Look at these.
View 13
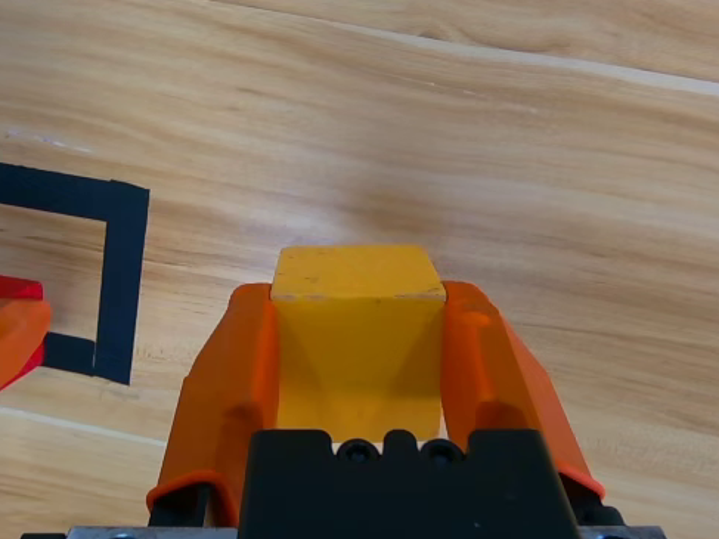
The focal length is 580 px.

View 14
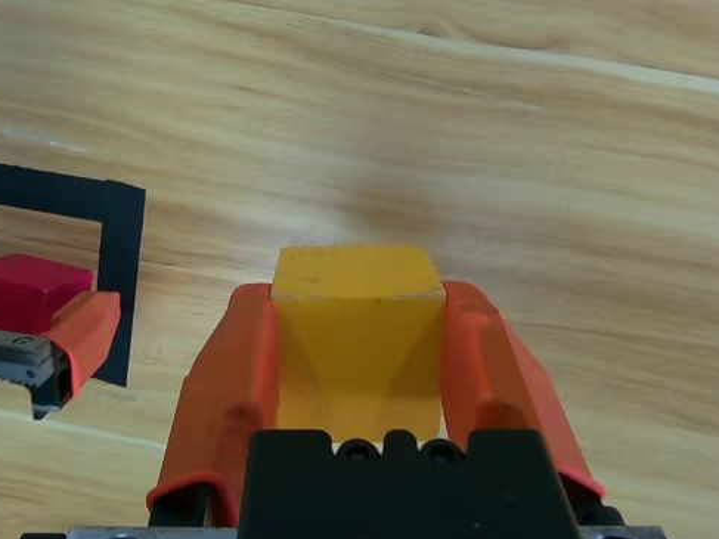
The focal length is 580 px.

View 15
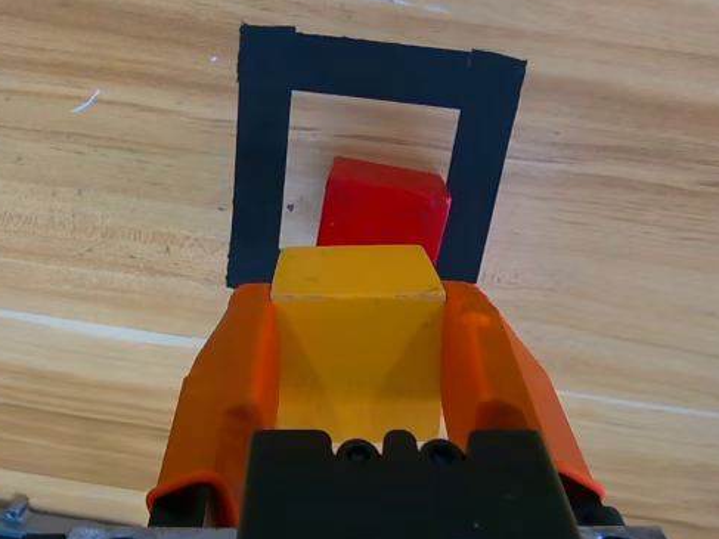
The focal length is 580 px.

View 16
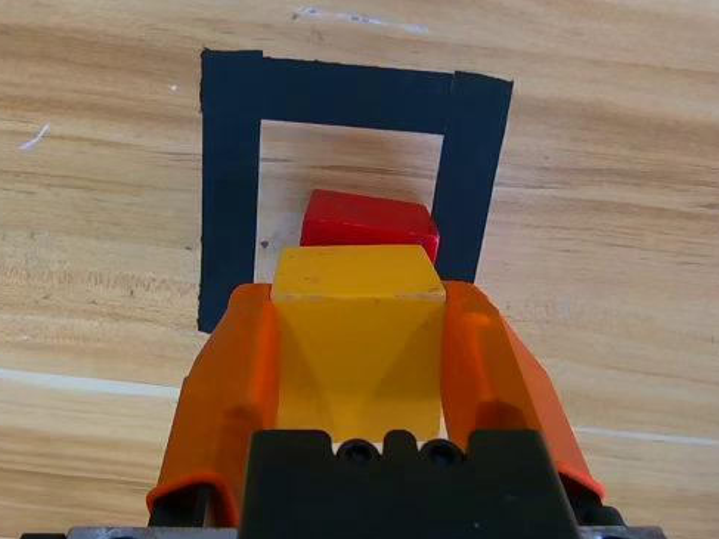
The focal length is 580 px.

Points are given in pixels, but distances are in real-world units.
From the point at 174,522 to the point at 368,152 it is 5.6 inches.
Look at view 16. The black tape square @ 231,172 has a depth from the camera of 7.9 inches.
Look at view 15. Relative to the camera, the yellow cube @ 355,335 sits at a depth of 5.4 inches.
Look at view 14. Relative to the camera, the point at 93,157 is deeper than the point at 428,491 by 7.5 inches.
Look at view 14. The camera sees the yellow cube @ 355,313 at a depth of 5.3 inches.
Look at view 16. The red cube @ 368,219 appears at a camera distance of 6.8 inches.
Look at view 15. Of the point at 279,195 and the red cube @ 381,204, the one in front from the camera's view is the red cube @ 381,204.
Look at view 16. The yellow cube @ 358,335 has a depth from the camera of 5.4 inches.
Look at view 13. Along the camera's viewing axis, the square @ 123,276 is 11.1 inches out.
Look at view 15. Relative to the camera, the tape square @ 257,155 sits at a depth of 8.8 inches.
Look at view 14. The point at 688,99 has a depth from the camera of 9.8 inches.
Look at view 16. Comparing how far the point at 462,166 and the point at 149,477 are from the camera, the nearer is the point at 462,166.
